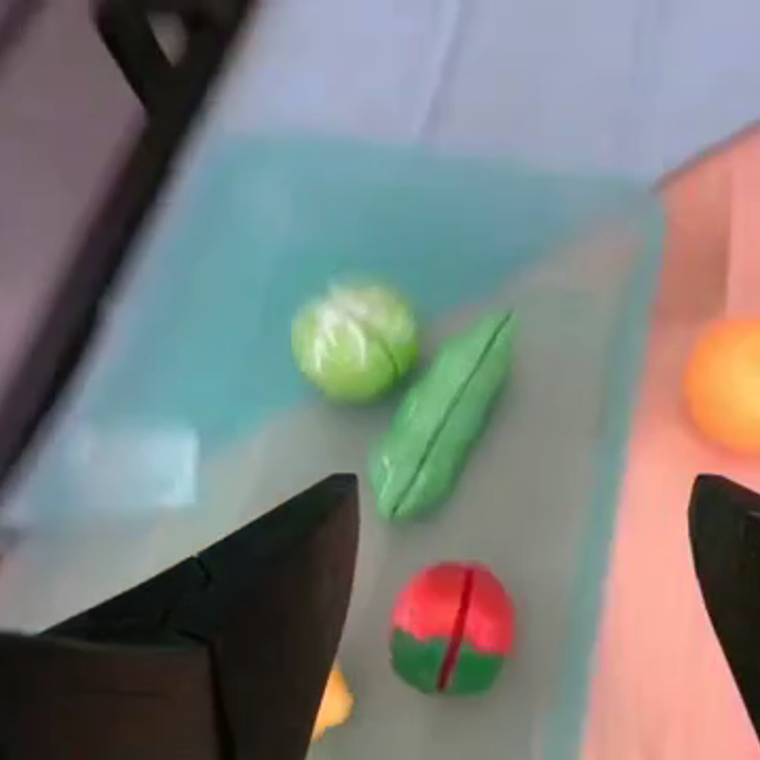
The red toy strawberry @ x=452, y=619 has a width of 4.0 cm.
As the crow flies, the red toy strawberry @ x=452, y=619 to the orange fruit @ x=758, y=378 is 14.0 cm.
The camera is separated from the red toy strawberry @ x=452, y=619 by 22.5 cm.
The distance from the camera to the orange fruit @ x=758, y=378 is 25.2 cm.
